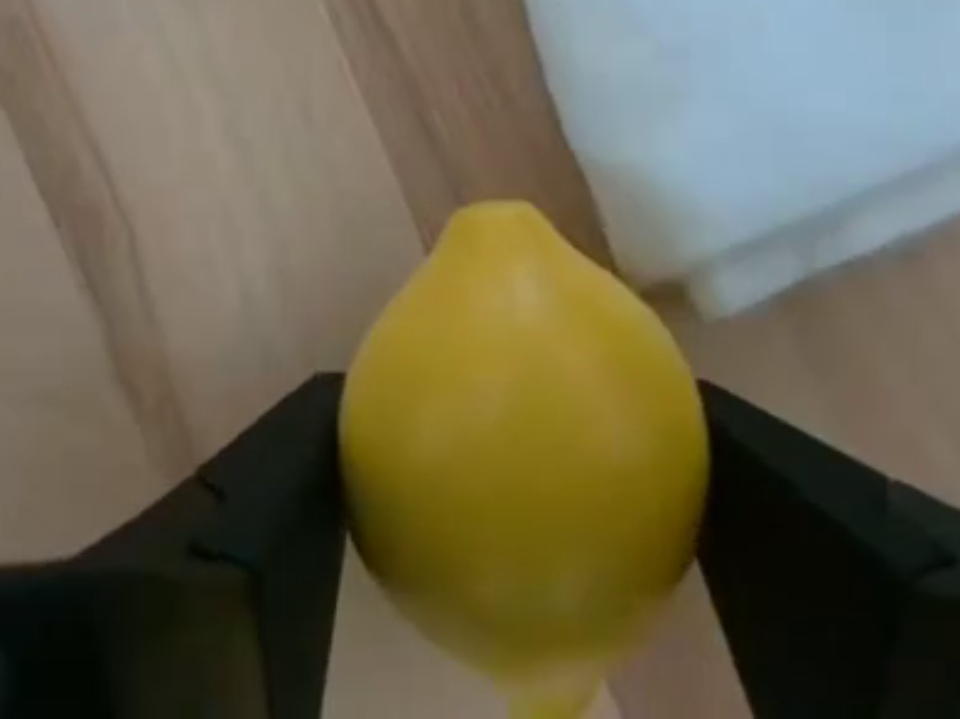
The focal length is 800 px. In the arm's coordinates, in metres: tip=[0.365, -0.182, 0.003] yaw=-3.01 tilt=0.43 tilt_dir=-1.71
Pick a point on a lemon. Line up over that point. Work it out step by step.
Lemon: pixel (521, 425)
Where the gripper would land: (534, 423)
Offset right in the picture ≈ -0.008 m
Offset up in the picture ≈ 0.003 m
Picture right, in the arm's axes = (cos(yaw), sin(yaw)) = (cos(-3.01), sin(-3.01)) = (-0.991, -0.131)
Picture up, in the arm's axes = (-sin(yaw), cos(yaw)) = (0.131, -0.991)
Move = offset right × picture right + offset up × picture up = -0.008 × (-0.991, -0.131) + 0.003 × (0.131, -0.991) = (0.008, -0.002) m
Goal = tip + move = (0.365, -0.182) + (0.008, -0.002) = (0.373, -0.184) m
Length of the move = √(0.008² + (-0.002)²) = 0.008 m
Lined up already (within 0.02 m)? 0.008 < 0.02, so yes
